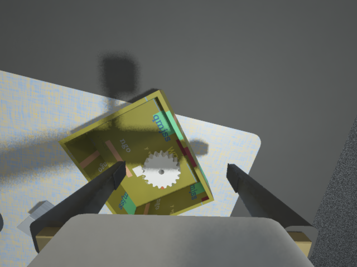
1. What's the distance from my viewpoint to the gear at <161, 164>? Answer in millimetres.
202
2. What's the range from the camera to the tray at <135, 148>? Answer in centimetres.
21.0
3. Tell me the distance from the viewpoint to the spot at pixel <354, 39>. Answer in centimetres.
17.8
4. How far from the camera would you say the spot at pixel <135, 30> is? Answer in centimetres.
17.3
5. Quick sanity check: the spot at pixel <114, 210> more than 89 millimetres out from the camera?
Yes
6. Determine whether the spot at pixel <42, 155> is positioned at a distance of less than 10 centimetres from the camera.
No
